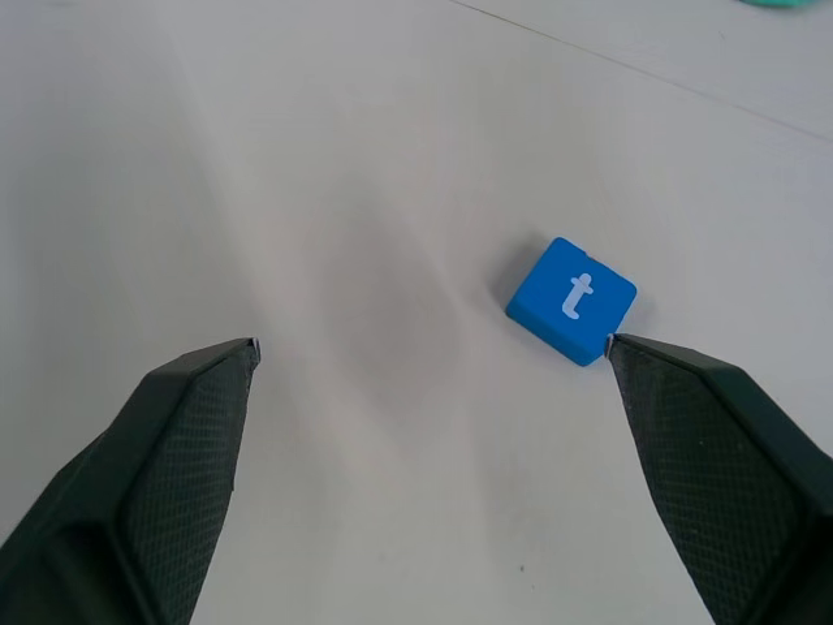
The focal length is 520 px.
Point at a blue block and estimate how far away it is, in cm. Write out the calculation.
Position in the image: (574, 300)
Edges: (547, 342), (599, 264)
Size in the image = sqrt((599 - 547)^2 + (342 - 264)^2) = 94 px
Physical size ≈ 3.0 cm
Depth = focal length * physical size / size in the image = 520 * 3.0 / 94 = 16.6 cm
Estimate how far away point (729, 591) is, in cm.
6.6
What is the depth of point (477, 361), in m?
0.159
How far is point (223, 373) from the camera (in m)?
0.085
